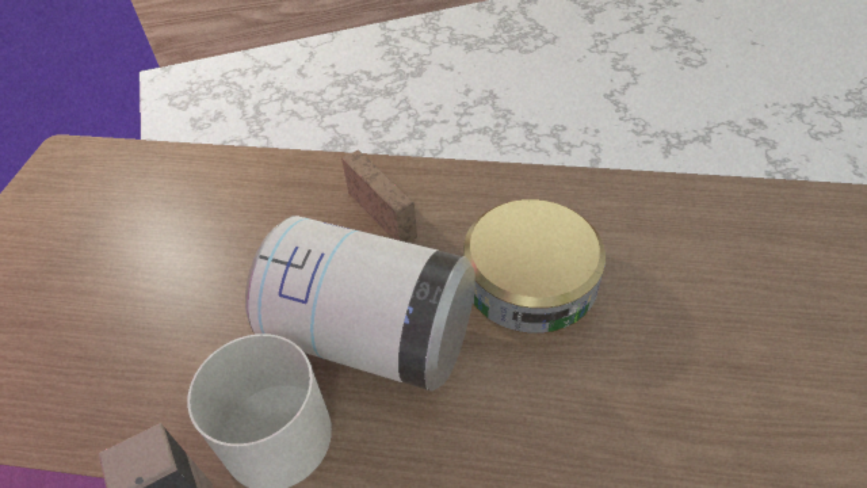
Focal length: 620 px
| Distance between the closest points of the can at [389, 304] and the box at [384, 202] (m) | 0.034 |
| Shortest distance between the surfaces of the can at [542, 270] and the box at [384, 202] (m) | 0.040 |
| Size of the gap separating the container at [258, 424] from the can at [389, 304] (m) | 0.009 |
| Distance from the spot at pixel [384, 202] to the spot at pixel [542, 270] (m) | 0.114 |
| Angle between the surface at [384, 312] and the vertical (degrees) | 53 |
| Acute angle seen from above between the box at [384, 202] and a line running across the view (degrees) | 53 |
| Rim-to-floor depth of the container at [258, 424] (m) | 0.052 |
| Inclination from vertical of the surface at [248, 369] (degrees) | 0 |
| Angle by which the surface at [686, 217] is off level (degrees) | 0 |
